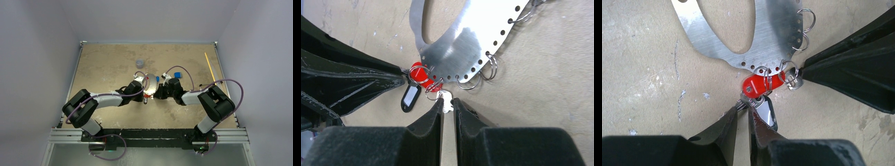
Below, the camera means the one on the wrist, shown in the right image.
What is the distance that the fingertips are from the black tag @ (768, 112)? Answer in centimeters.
3.0
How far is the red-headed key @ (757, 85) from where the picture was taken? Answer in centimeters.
15.2
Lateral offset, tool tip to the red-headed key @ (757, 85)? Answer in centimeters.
1.5 right
